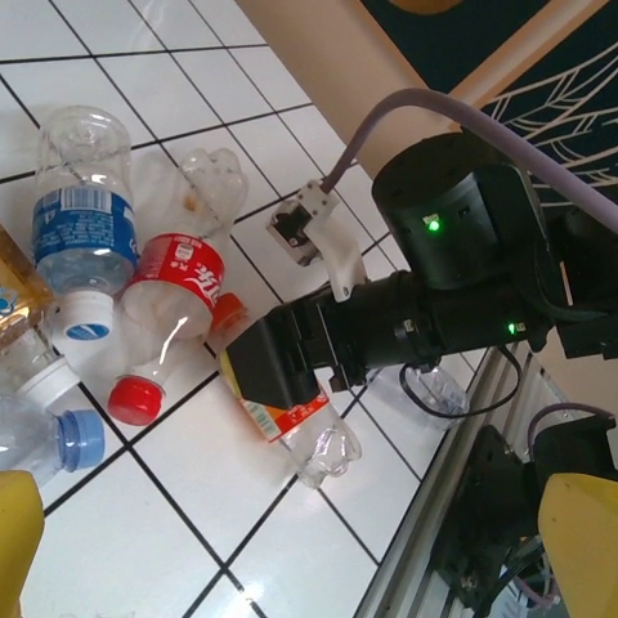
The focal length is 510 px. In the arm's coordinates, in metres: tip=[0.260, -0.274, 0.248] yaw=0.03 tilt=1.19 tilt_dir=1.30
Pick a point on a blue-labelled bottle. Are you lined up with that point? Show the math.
Blue-labelled bottle: pixel (84, 215)
Where the gripper would land, going straight down: (1, 608)
Offset right in the picture ≈ -0.028 m, ignoring height (the point only appears right of the landing spot because of the viewpoint)
Offset up in the picture ≈ 0.204 m
Picture right, in the arm's axes = (cos(yaw), sin(yaw)) = (cos(0.03), sin(0.03)) = (1.000, 0.030)
Picture up, in the arm's axes = (-sin(yaw), cos(yaw)) = (-0.030, 1.000)
Move = offset right × picture right + offset up × picture up = -0.028 × (1.000, 0.030) + 0.204 × (-0.030, 1.000) = (-0.034, 0.203) m
New position = tip + move = (0.260, -0.274) + (-0.034, 0.203) = (0.226, -0.071) m
Length of the move = √((-0.034)² + 0.203²) = 0.206 m
Lined up (within 0.02 m)? 0.206 ≥ 0.02, so no
